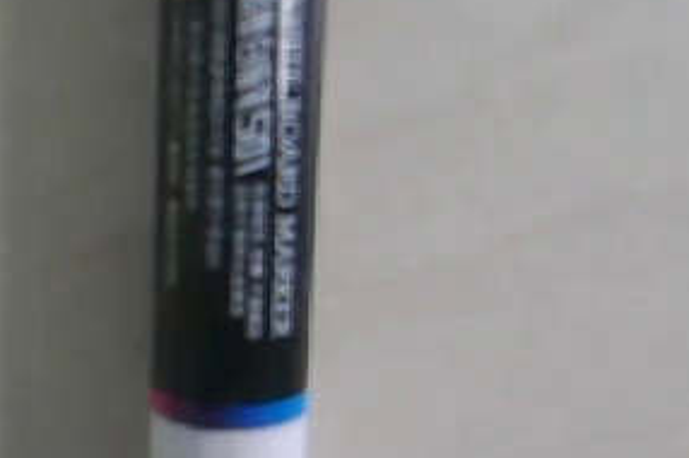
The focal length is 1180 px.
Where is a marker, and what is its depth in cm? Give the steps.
Location: (230, 312)
Endpoints: (152, 405), (306, 408)
Span in pixels = √((306 - 152)² + (408 - 405)²) = 154 px
True span ≈ 1.3 cm
Depth = focal length × true span / span in pixels = 1180 × 1.3 / 154 = 10.0 cm
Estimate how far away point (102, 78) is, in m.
0.115
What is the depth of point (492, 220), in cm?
11.9
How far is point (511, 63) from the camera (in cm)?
11.5
